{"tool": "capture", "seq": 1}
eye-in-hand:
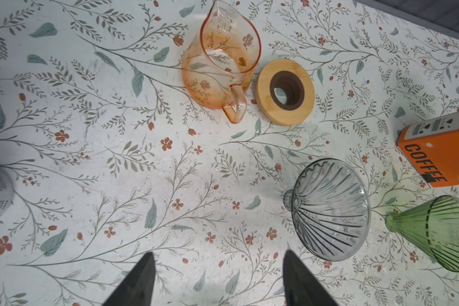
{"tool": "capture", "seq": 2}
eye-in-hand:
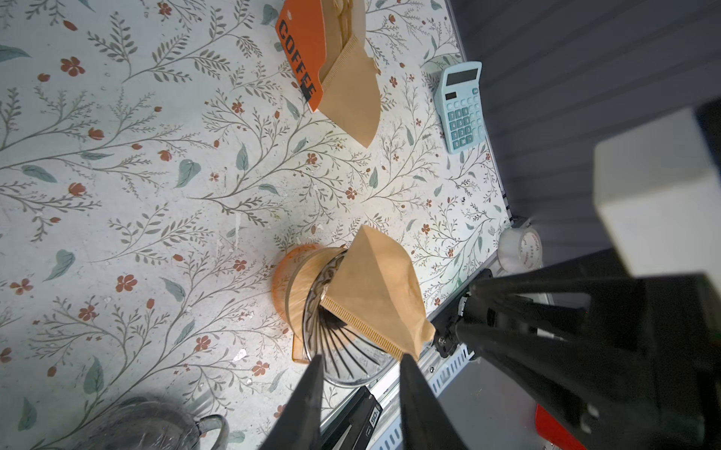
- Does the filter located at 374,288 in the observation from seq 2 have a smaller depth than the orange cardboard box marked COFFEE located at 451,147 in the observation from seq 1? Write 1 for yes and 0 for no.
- 1
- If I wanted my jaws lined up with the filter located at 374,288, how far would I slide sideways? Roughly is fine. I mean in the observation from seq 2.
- 13 millimetres right
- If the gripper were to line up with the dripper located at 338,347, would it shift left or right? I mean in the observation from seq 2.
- left
